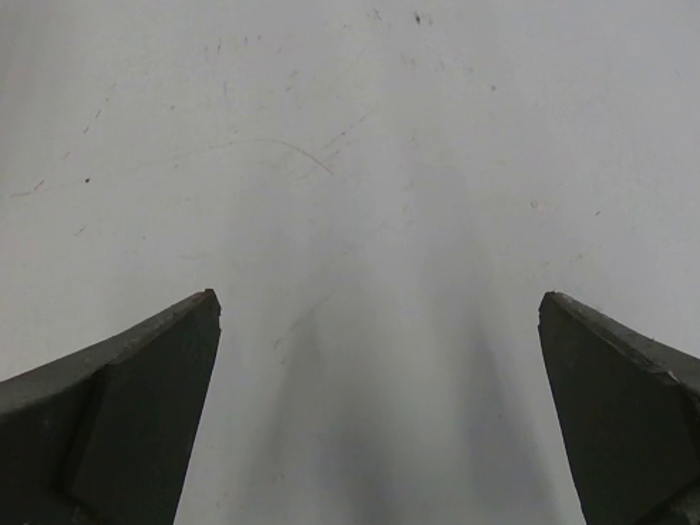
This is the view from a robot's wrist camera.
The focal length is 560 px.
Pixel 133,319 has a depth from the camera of 23.2 centimetres.
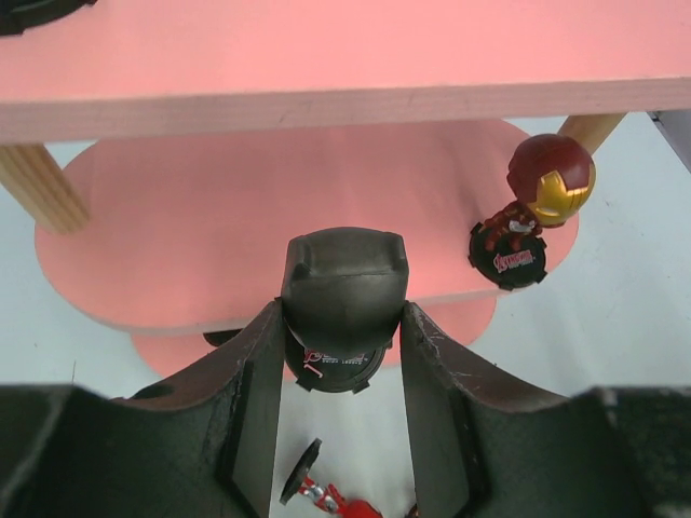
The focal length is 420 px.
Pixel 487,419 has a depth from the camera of 5.2 centimetres.
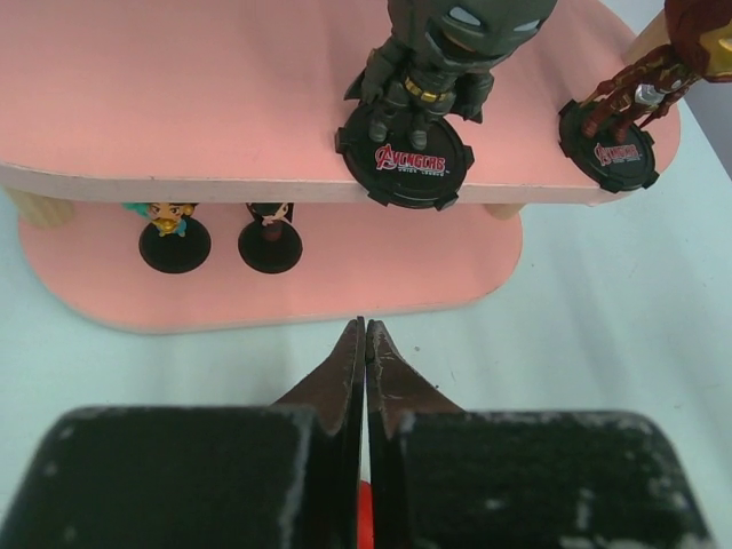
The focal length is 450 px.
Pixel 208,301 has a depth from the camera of 30.5 centimetres.
